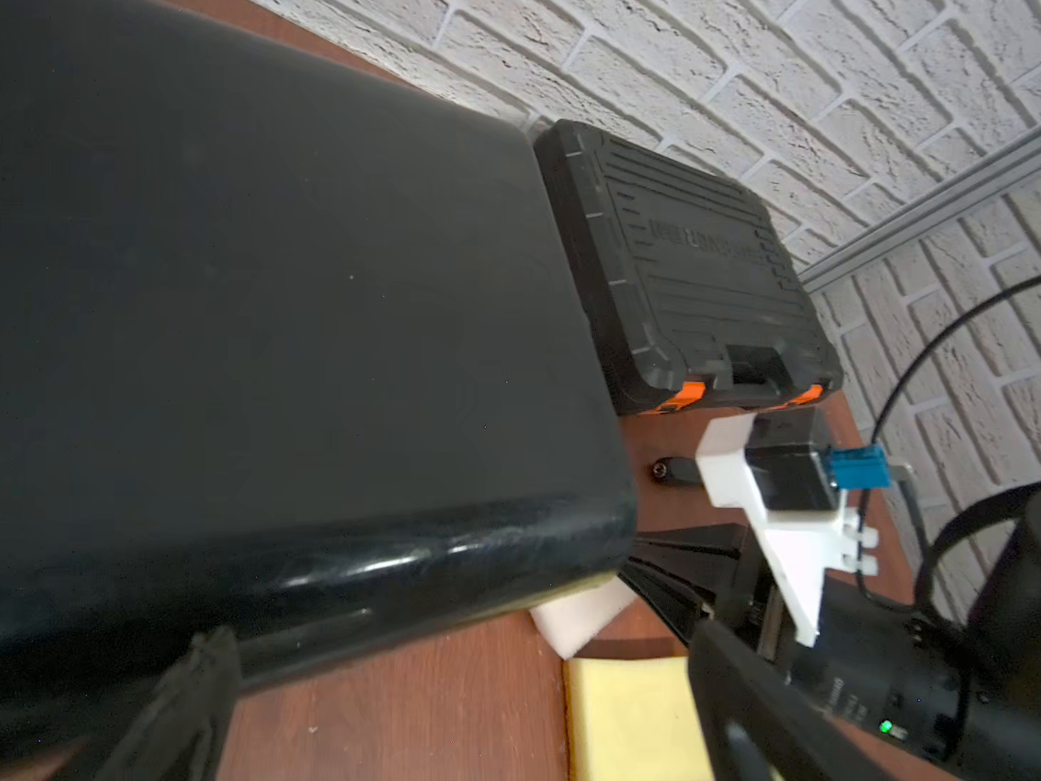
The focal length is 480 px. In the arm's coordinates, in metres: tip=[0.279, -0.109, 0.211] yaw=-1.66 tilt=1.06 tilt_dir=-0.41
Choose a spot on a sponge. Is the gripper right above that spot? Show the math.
Sponge: pixel (632, 711)
Where the gripper would land: (402, 641)
Gap right in the image: about 0.222 m
Gap up in the image: about -0.035 m
Image right, in the arm's axes = (cos(yaw), sin(yaw)) = (cos(-1.66), sin(-1.66)) = (-0.089, -0.996)
Image up, in the arm's axes = (-sin(yaw), cos(yaw)) = (0.996, -0.089)
Move = gap right * image right + gap up * image up = 0.222 * (-0.089, -0.996) + (-0.035) * (0.996, -0.089) = (-0.055, -0.218) m
New position = tip + move = (0.279, -0.109) + (-0.055, -0.218) = (0.224, -0.327) m
Length of the move = sqrt((-0.055)^2 + (-0.218)^2) = 0.225 m
Lined up (within 0.02 m)? 0.225 >= 0.02, so no
